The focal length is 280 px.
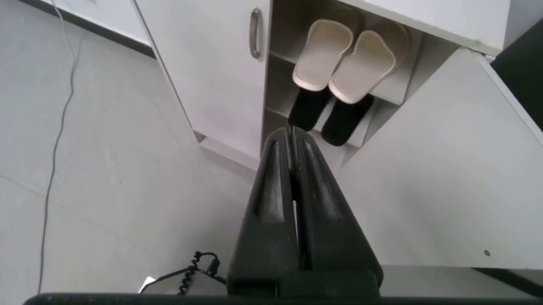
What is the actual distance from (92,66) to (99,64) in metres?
0.033

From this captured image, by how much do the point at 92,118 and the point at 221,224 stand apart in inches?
28.77

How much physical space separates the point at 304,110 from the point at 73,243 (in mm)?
971

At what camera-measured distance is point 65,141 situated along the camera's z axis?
114.4 cm

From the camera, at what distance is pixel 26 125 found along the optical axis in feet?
3.833

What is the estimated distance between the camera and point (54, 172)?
3.615ft

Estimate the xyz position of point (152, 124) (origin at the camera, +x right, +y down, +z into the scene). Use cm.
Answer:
(-48.9, -11.3, 116.8)

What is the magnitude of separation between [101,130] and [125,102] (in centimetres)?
15.9

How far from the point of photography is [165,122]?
1172 mm

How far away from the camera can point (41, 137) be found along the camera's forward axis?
3.772ft

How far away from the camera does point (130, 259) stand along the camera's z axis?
1.004 m

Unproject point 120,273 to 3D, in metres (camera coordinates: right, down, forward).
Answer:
(-0.531, 0.437, 0.988)

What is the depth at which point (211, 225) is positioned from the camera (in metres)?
1.035

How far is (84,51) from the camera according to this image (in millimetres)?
1272

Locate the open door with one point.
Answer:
[440, 160]
